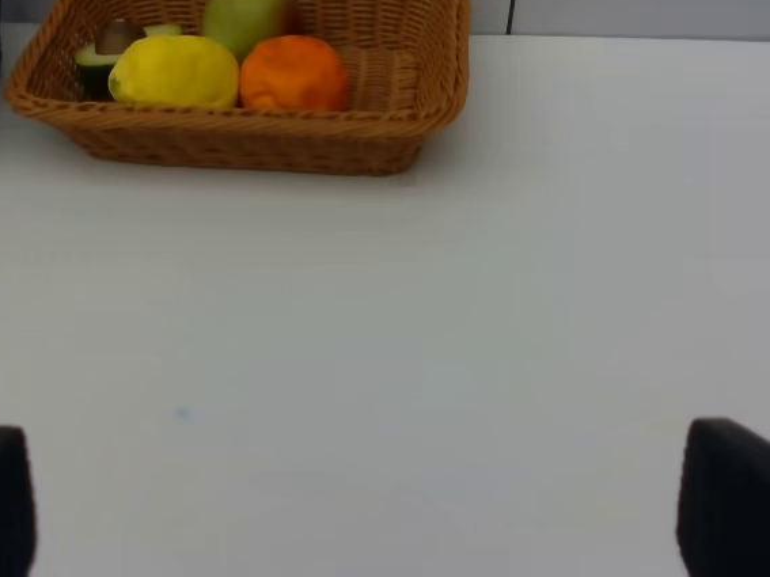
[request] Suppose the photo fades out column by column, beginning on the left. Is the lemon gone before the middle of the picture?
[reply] yes
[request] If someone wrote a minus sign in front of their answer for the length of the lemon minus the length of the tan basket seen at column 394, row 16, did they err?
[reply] no
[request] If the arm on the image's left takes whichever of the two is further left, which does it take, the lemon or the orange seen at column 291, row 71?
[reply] the lemon
